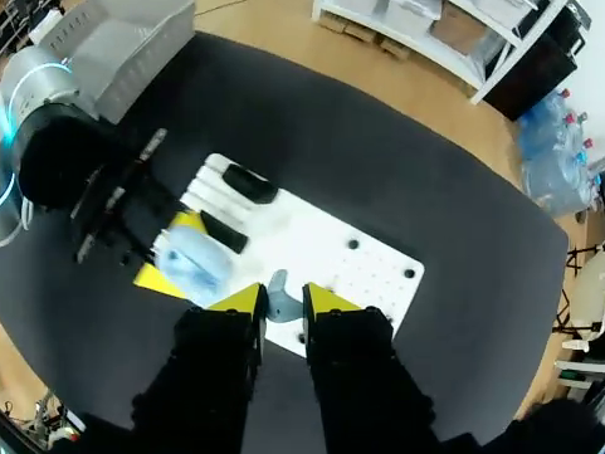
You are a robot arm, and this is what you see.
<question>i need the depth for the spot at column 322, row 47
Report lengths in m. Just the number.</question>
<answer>1.3</answer>
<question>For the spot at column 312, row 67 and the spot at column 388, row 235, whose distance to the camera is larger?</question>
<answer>spot at column 312, row 67</answer>
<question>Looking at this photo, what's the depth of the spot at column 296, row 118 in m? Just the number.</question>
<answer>0.3</answer>
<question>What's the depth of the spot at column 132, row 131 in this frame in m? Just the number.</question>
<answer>0.3</answer>
